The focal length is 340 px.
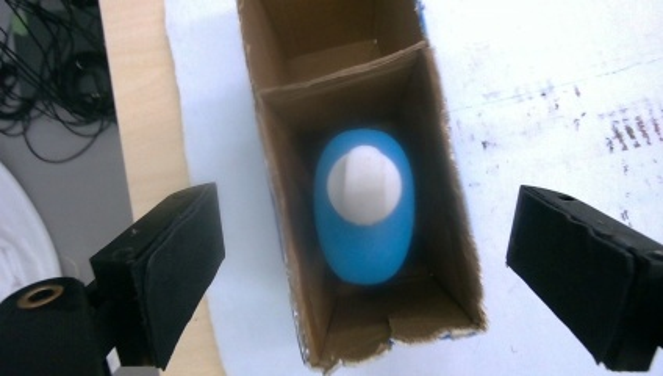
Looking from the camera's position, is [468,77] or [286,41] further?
[468,77]

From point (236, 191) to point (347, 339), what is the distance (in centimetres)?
21.1

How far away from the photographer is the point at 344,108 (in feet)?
0.78

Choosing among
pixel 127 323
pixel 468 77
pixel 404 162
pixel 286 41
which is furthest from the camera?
pixel 468 77

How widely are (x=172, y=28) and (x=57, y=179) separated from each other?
102.9 centimetres

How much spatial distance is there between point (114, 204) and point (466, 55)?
112.1cm

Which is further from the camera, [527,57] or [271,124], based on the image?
[527,57]

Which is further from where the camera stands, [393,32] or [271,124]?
[393,32]

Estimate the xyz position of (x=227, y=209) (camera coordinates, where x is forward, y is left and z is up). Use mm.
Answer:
(358, 110, -22)

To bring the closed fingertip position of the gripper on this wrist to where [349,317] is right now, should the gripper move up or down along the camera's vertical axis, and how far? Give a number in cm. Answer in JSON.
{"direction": "down", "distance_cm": 8.1}

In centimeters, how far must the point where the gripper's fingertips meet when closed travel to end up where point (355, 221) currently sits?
3.8

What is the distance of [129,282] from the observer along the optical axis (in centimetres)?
6.1

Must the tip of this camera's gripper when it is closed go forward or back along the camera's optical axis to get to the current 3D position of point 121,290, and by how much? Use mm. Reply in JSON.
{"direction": "back", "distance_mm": 52}

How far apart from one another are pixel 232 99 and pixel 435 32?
0.734 feet

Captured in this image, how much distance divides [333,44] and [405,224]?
23.9cm

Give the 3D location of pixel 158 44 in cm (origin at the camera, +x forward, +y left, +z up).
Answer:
(39.0, 20.1, 16.6)

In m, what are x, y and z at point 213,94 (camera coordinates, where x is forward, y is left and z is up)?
(0.368, 0.129, 0.102)

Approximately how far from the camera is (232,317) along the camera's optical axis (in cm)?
34.9

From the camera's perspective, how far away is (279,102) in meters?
0.20

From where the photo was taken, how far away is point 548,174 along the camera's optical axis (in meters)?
0.33

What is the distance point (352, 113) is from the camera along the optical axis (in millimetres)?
250

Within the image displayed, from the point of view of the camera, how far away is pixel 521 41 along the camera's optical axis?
33.7cm

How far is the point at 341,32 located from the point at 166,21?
209mm

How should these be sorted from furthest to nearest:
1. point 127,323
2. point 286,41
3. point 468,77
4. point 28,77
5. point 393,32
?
point 28,77 → point 468,77 → point 286,41 → point 393,32 → point 127,323

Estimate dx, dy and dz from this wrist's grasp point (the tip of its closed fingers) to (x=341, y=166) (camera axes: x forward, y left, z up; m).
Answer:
(0.034, 0.005, 0.017)

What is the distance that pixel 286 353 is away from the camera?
341mm

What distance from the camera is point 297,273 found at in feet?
0.60
